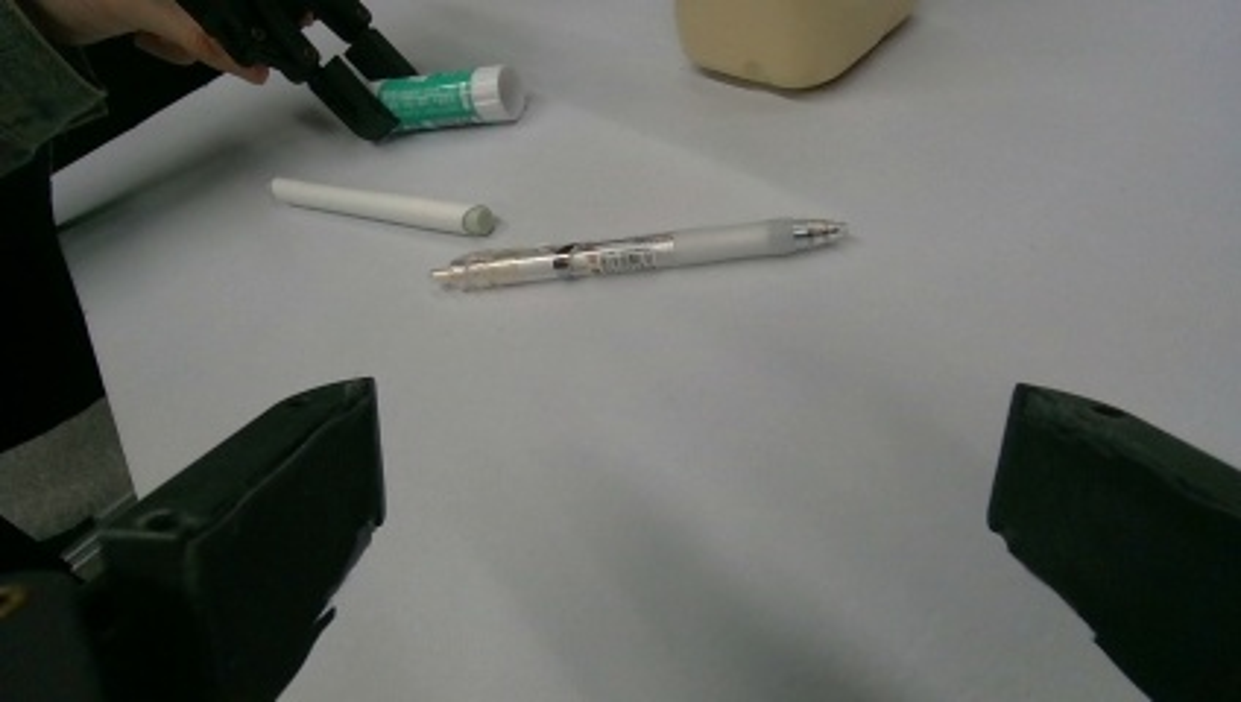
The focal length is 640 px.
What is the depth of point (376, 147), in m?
0.33
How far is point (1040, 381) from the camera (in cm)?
15.3
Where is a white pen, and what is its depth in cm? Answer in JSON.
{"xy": [777, 238], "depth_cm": 19.9}
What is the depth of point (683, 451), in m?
0.17
